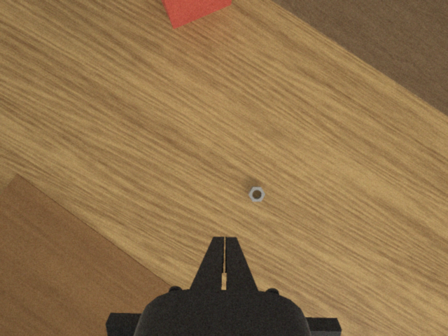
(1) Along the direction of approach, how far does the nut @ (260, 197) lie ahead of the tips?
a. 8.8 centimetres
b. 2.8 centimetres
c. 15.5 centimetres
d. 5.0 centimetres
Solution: a
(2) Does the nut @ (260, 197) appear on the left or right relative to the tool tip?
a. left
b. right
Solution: b
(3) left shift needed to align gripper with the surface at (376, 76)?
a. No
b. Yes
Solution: a
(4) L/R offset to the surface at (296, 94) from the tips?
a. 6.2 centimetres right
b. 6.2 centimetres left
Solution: a
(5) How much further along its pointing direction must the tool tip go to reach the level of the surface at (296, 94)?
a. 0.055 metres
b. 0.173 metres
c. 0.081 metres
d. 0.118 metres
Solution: d
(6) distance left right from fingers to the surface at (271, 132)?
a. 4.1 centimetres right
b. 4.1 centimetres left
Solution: a
